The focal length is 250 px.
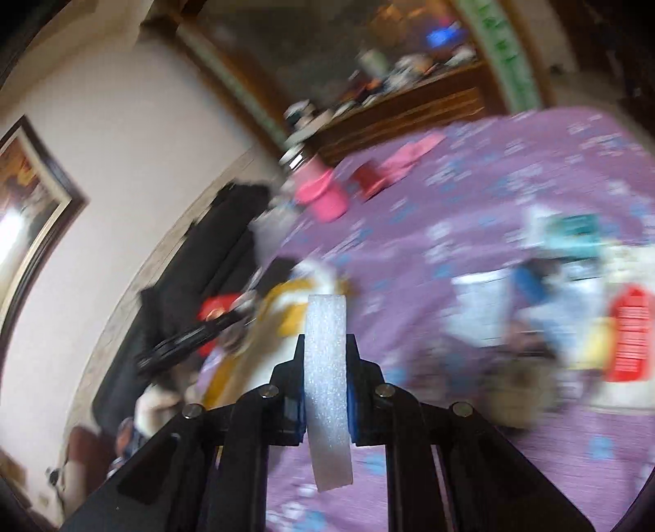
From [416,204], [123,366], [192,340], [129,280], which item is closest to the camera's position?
[192,340]

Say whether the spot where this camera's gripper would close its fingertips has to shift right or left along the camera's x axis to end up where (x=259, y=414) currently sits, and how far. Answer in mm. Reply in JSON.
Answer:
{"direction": "left", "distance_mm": 22}

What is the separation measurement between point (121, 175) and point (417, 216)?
166.5 cm

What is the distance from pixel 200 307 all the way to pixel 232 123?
1.435 metres

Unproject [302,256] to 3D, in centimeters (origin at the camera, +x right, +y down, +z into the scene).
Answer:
(-5.2, -4.3, 54.8)

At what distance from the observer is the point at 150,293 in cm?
27.2

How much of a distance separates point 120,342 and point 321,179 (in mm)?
1434

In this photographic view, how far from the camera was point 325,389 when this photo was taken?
92 millimetres

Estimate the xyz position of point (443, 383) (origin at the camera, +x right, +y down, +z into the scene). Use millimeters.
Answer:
(117, 107, 216)

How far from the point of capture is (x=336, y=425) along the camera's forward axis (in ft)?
0.285

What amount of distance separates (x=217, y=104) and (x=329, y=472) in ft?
7.177

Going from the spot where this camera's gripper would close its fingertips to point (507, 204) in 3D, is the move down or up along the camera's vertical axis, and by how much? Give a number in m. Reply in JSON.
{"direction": "up", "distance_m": 0.143}

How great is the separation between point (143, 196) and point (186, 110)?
72.8cm

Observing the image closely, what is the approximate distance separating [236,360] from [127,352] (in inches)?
43.10

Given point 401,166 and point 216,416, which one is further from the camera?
point 401,166

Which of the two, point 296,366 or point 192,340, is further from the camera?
point 192,340

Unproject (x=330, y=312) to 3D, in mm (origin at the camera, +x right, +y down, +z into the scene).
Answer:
(2, 16, 110)

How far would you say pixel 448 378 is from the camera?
21.6 cm

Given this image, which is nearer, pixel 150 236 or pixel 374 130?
pixel 374 130

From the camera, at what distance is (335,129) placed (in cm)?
124.6

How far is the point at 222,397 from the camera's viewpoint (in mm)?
372

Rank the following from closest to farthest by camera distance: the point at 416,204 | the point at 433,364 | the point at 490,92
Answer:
the point at 433,364 → the point at 416,204 → the point at 490,92

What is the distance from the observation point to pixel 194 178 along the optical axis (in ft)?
4.732

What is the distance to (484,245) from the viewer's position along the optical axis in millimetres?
283

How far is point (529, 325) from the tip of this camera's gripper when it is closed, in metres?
0.199

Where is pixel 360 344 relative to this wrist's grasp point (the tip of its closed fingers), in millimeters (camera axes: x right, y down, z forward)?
(42, 50, 177)

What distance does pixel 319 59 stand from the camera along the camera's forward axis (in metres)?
1.049
